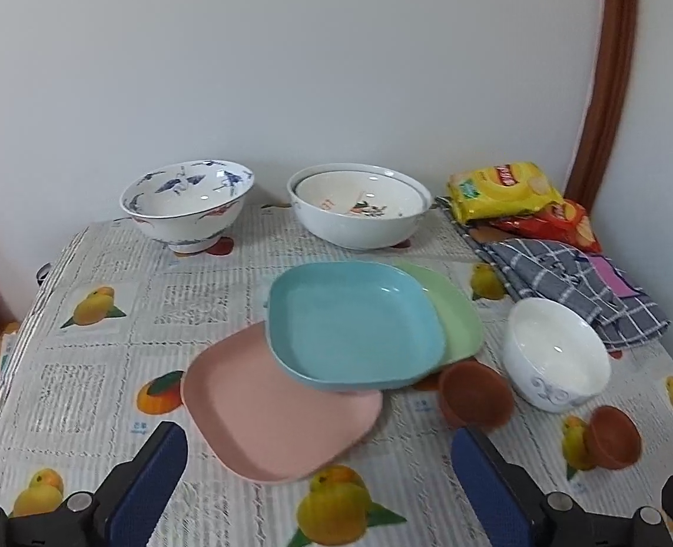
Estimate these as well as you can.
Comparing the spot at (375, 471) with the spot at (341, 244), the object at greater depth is the spot at (341, 244).
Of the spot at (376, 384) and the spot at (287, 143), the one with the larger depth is the spot at (287, 143).
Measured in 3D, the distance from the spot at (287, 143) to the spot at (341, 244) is 20.6cm.
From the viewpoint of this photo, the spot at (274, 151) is 54.5cm away.
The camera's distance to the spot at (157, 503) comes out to 7.3cm.
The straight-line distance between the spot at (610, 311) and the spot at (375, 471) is 39.0cm.
